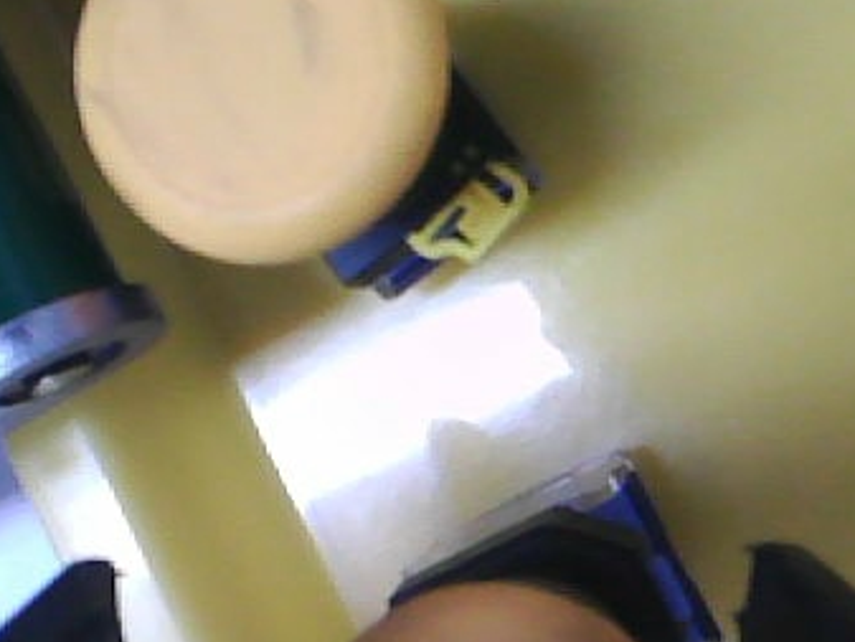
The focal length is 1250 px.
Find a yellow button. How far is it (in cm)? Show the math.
Pixel: (262, 64)
Endpoints: (76, 94), (444, 45)
Size in pixels = sqrt((444 - 76)**2 + (94 - 45)**2) = 371 px
Real size ~ 3.8 cm
Distance from the camera = focal length * real size / size in pixels = 1250 * 3.8 / 371 = 12.8 cm
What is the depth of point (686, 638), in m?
0.150
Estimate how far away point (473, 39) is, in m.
0.196
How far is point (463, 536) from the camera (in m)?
0.183
